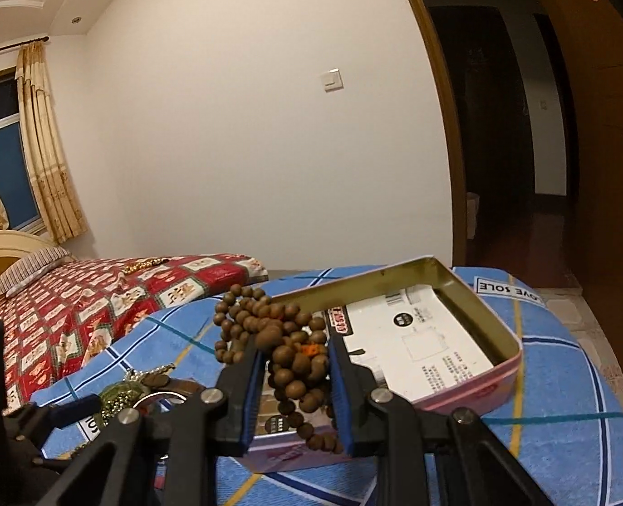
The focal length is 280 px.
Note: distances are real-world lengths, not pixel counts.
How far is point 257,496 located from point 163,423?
12.4 centimetres

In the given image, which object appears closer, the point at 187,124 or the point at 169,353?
the point at 169,353

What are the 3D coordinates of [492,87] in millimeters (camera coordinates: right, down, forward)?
(1703, -1566, 1840)

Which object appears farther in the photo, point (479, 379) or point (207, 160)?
point (207, 160)

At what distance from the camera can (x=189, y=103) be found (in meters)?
1.340

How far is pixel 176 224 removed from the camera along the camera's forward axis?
70.35 inches

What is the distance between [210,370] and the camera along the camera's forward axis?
24.4 cm

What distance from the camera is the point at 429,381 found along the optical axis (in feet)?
0.587

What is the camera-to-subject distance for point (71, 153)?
5.009ft

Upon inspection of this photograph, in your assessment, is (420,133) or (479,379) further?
(420,133)

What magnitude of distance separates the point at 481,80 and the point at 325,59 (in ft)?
6.210

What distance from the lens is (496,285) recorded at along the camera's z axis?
0.831 feet

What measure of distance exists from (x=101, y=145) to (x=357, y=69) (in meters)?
2.111

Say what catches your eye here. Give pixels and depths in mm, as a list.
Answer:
- open pink tin [507, 363]: 124 mm

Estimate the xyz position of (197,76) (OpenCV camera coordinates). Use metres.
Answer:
(-0.620, -1.019, 1.249)

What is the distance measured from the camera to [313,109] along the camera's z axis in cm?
115.9

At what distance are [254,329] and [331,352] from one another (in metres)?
0.036

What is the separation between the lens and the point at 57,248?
4.257 ft
